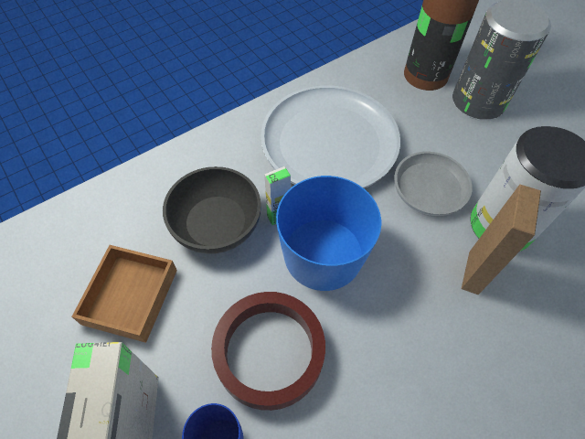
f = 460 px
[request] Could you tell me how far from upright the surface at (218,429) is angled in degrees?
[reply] Approx. 90°.
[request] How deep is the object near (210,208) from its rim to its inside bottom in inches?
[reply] Approx. 1in.
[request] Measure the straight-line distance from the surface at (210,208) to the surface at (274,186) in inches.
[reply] Approx. 4in.
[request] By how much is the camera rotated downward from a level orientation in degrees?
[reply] Approx. 59°.
